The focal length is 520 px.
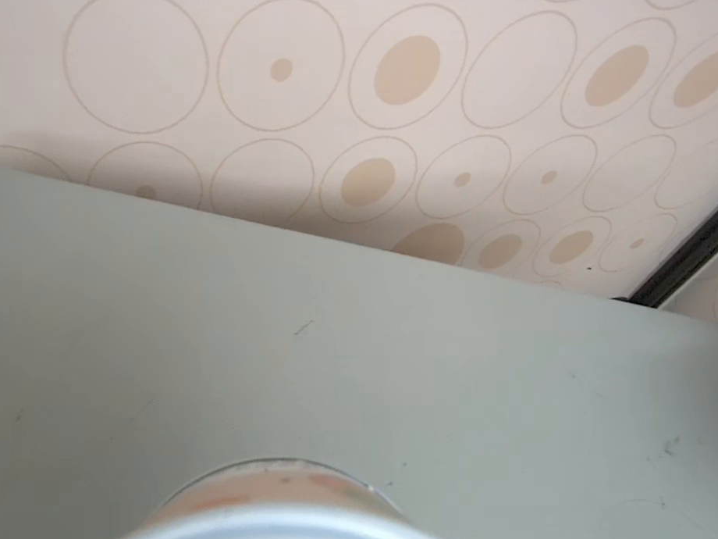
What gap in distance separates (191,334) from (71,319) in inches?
2.01

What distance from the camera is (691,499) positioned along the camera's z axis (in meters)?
0.235

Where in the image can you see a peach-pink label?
(265, 490)

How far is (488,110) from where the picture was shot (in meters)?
0.554

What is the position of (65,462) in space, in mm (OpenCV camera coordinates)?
(-106, 64, 168)

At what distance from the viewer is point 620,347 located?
0.285 m

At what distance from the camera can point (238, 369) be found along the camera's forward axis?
8.43 inches

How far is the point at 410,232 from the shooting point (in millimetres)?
646

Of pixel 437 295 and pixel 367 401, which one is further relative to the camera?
pixel 437 295

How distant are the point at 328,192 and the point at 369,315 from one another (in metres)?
0.320

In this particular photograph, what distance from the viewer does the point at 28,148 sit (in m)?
0.400

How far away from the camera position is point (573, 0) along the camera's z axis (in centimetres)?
50.0

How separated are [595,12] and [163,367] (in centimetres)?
47.8

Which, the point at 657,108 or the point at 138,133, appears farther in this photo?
the point at 657,108

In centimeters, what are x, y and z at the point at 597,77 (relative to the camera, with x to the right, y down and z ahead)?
(21.9, -16.4, 57.2)

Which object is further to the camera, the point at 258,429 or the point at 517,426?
the point at 517,426

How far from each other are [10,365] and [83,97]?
0.270 metres

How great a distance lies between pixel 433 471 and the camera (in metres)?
0.209
